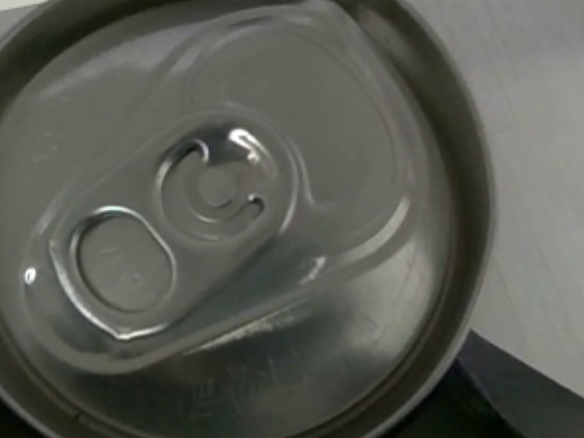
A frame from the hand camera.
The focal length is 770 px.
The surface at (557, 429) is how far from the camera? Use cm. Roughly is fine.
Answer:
about 8 cm
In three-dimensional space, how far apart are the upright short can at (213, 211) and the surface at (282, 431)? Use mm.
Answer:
about 28 mm
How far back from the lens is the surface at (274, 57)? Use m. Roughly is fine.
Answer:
about 0.10 m
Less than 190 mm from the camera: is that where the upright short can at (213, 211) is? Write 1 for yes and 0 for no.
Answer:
1
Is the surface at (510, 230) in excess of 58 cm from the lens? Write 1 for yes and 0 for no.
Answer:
0
